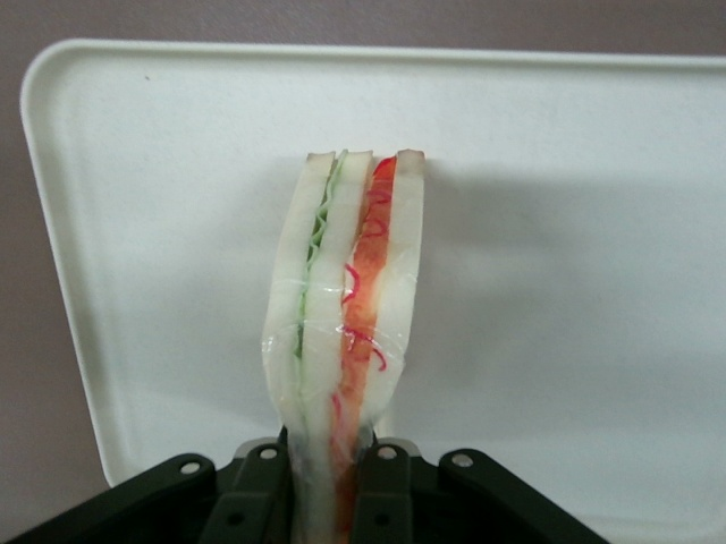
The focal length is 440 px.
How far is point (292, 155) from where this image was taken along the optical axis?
20.1 cm

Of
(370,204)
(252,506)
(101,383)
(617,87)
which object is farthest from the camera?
(101,383)

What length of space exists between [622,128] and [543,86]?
1.52 inches

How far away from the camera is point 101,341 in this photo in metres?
0.244

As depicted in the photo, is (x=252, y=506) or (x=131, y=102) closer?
(x=252, y=506)

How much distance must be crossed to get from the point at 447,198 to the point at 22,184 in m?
0.209

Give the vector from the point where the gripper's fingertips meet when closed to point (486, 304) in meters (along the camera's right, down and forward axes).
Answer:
(0.072, -0.039, 0.056)

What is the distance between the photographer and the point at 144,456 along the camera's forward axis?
27.1 cm

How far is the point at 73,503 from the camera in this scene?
0.294 metres

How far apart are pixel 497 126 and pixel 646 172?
0.226 ft

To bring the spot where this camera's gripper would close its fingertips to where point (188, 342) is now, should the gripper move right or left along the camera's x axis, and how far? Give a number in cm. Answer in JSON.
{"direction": "left", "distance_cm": 8.5}

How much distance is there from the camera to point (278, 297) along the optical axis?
144 mm

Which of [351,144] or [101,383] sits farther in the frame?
[101,383]

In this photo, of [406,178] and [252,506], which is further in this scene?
[406,178]

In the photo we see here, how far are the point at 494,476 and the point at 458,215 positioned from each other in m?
0.126

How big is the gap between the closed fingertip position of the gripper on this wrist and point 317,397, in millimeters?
38

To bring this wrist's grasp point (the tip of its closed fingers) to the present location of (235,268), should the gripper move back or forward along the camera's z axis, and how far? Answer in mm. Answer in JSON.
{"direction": "forward", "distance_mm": 60}

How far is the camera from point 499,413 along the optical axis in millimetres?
241

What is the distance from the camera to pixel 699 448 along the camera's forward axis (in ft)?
0.786

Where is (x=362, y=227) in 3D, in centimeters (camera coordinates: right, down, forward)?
(-0.1, -1.8, 15.5)

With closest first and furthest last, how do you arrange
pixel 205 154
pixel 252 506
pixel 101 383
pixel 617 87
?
pixel 252 506, pixel 617 87, pixel 205 154, pixel 101 383

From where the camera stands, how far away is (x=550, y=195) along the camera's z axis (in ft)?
0.651

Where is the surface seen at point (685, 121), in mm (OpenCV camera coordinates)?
(134, -66, 184)

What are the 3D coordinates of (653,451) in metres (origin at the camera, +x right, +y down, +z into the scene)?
(0.160, 0.097, 0.243)

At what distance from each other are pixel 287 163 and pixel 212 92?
0.044 meters

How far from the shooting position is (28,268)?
0.234 meters

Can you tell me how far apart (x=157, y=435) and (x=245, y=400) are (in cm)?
6.5
